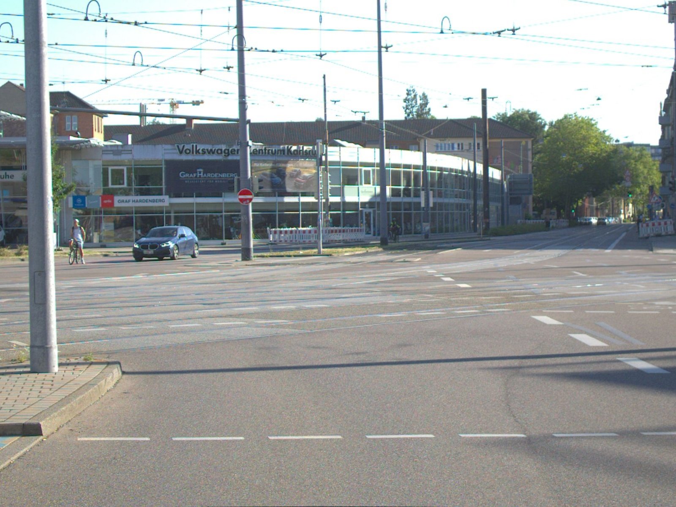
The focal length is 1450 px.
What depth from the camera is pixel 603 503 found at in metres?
8.22

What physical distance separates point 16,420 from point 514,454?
3.59 metres

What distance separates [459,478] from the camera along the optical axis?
909cm

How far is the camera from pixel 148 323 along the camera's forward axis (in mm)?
22099

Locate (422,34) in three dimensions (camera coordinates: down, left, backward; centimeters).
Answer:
(-450, -175, -2990)

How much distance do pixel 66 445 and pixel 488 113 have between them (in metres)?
51.1

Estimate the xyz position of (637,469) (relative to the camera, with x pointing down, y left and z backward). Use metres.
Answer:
(1.39, -1.94, -9.43)

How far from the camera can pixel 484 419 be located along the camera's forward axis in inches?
465

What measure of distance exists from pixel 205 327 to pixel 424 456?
37.3 ft

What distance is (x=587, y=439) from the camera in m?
10.7

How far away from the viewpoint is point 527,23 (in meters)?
30.9

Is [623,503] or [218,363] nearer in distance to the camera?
[623,503]

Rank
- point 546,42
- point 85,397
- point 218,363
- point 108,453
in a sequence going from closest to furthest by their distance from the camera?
point 108,453
point 85,397
point 218,363
point 546,42

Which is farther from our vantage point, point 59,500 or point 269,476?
point 269,476

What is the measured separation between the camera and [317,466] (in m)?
9.36

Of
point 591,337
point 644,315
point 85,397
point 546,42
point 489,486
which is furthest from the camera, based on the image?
point 546,42

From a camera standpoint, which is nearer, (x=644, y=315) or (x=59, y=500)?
(x=59, y=500)

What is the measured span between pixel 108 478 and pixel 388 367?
23.5ft

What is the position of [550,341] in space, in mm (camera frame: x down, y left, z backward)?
(1143, -2775, -18965)

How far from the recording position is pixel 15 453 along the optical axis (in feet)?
31.3

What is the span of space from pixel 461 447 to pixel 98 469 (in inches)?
105

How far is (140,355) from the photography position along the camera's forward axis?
1674 centimetres

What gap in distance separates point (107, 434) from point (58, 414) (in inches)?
18.8
